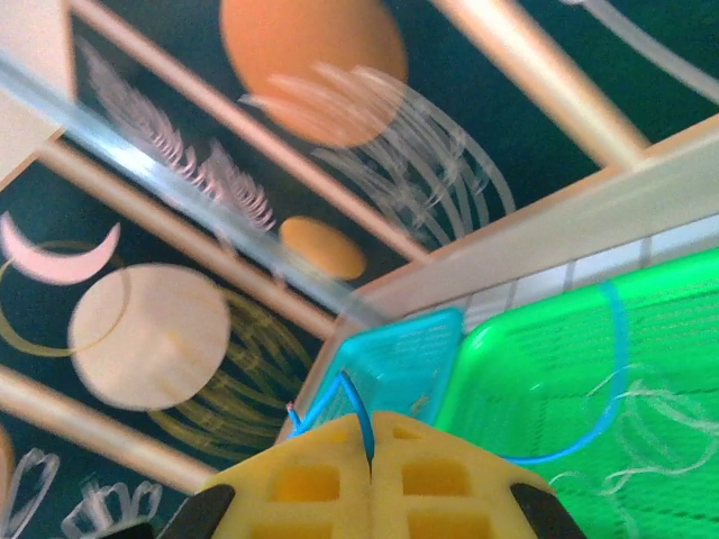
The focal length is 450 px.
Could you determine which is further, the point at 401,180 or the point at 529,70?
the point at 401,180

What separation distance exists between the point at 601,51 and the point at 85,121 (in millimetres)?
805

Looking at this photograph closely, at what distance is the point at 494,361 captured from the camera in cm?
50.9

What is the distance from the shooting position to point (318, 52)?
490 millimetres

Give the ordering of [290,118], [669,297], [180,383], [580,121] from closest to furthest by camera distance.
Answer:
[669,297] → [580,121] → [290,118] → [180,383]

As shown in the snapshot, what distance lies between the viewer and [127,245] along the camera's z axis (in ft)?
2.569

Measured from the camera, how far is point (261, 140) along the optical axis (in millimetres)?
654

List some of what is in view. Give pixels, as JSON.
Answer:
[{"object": "thin blue cable", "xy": [620, 359]}]

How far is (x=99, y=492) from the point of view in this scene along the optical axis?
672 mm

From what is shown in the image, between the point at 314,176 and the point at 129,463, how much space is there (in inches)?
21.21

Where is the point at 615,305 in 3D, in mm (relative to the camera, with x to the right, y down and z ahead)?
(227, 28, 390)

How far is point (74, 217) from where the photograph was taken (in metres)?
0.753

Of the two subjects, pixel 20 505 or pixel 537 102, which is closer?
pixel 537 102

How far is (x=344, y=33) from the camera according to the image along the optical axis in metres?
0.458

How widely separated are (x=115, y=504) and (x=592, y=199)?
79.8 centimetres

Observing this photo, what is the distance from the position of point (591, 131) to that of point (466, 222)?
21.3cm

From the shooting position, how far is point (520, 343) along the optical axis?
1.612 ft

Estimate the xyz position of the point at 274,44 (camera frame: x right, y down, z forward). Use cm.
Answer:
(-9.7, -26.3, 50.4)
